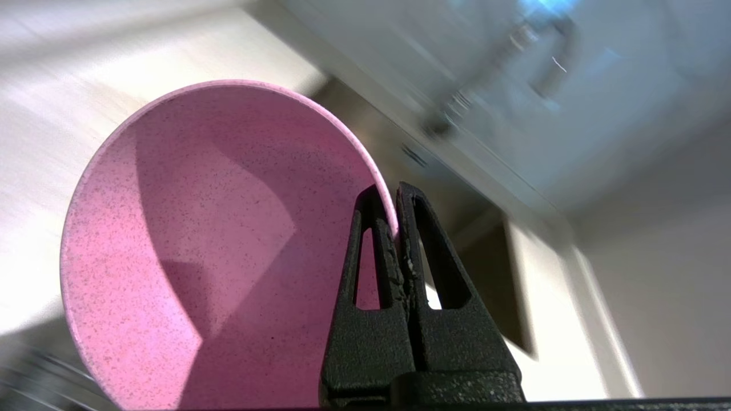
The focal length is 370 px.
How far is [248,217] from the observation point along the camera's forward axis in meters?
0.173

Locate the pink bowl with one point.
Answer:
[217,245]
